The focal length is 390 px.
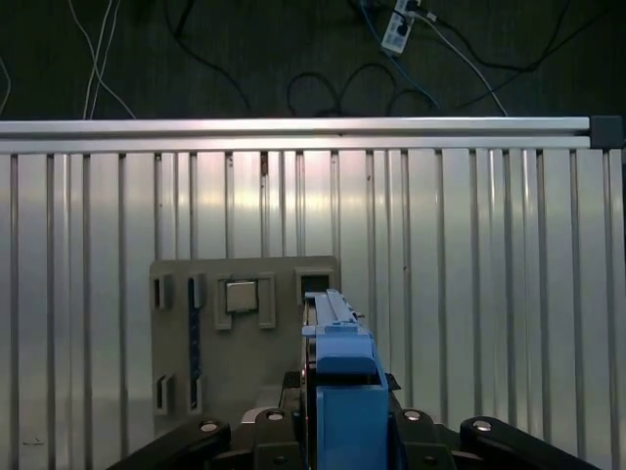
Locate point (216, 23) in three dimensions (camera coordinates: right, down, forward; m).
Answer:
(-0.316, -0.721, 1.279)

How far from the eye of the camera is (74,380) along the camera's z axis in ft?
1.392

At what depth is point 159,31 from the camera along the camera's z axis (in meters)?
1.275

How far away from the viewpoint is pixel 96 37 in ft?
4.178

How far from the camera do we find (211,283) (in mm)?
421

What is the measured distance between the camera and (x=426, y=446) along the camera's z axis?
95 mm

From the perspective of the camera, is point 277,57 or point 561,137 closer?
point 561,137

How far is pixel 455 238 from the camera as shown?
1.453ft

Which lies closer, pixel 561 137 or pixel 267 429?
pixel 267 429

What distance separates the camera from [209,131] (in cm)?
43.7

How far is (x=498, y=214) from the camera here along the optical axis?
0.445m

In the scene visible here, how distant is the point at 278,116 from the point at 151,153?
0.905 m

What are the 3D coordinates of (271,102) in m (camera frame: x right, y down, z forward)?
(-0.133, -0.458, 1.280)

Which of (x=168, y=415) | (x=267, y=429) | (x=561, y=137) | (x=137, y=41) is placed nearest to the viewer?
(x=267, y=429)

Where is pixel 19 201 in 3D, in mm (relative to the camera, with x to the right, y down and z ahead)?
(-326, -44, 428)

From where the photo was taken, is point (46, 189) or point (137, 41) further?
point (137, 41)

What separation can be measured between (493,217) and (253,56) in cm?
109.7

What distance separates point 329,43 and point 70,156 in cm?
107.8

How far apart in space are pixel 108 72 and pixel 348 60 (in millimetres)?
800

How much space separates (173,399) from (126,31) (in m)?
1.306

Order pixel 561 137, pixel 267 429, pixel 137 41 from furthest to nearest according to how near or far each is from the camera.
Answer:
pixel 137 41, pixel 561 137, pixel 267 429

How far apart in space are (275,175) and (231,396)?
0.248 metres

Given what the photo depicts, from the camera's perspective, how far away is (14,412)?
0.422 m
